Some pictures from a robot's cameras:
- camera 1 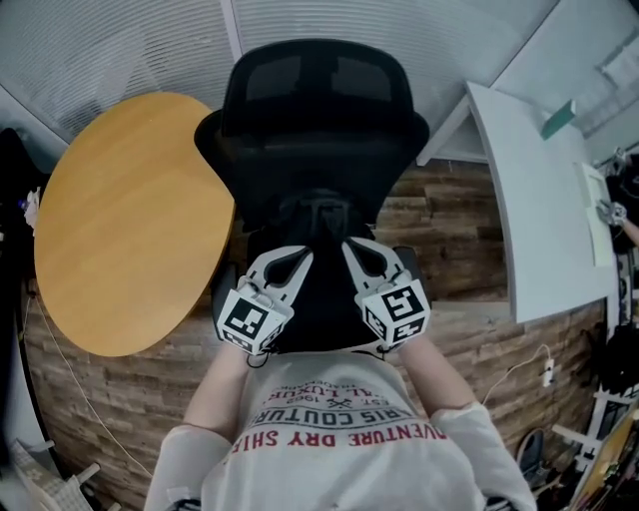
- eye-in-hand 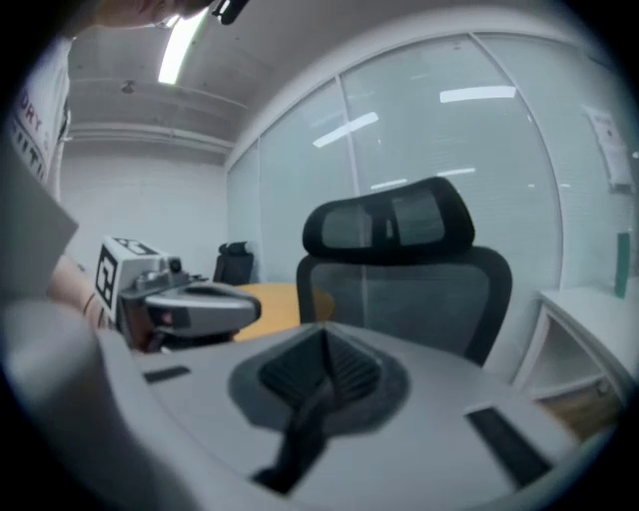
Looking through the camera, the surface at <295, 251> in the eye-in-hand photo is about one hundred twenty-one centimetres away.
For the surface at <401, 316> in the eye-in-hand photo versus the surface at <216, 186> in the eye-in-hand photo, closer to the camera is the surface at <401, 316> in the eye-in-hand photo.
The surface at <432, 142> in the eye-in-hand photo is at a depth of fifty-four centimetres.
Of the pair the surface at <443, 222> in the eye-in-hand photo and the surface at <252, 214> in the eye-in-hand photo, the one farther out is the surface at <252, 214> in the eye-in-hand photo.
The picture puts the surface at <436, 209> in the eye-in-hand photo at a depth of twenty-one centimetres.
